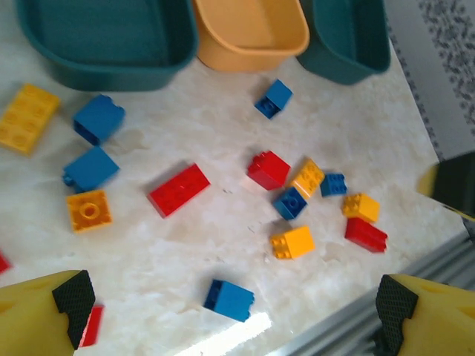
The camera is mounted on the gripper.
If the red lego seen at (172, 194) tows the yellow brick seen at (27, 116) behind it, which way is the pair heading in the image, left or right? right
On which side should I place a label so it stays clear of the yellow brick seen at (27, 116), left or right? right
